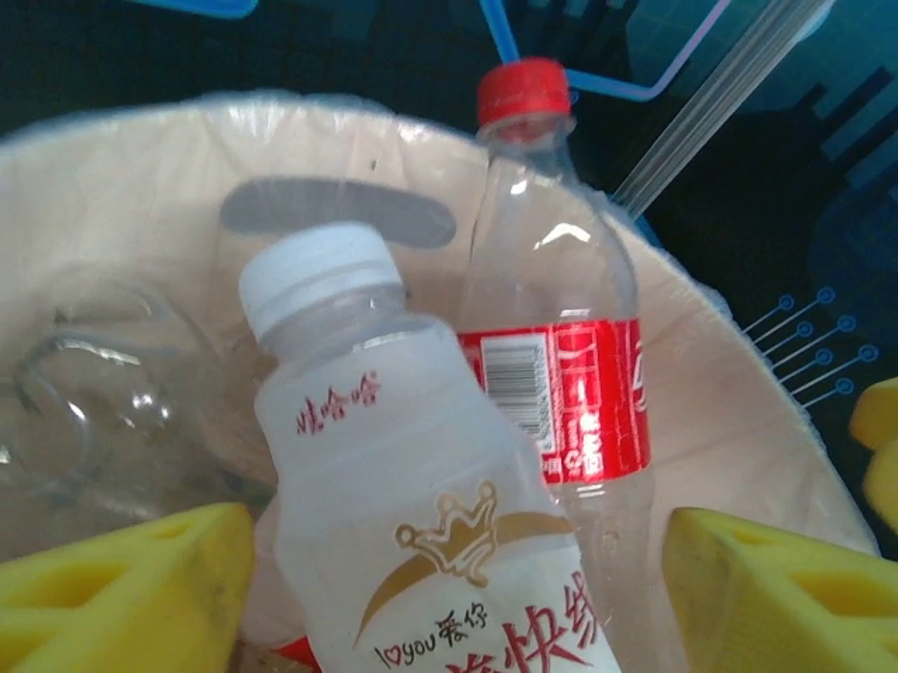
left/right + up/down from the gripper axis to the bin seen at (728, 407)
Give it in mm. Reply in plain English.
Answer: The alignment correction needed for the bin seen at (728, 407) in the tool frame is 101 millimeters right and 43 millimeters down.
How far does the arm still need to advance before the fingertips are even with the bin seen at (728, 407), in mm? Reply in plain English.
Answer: Only counting the approach direction, the bin seen at (728, 407) is forward of the fingertip plane by 103 millimeters.
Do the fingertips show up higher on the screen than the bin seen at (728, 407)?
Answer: No.
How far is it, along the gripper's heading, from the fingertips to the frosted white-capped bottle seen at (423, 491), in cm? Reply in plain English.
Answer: The remaining forward travel before the fingers are even with the frosted white-capped bottle seen at (423, 491) is 1.5 centimeters.
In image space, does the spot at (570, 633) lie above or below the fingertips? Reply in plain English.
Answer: The spot at (570, 633) appears below the fingertips in the image.
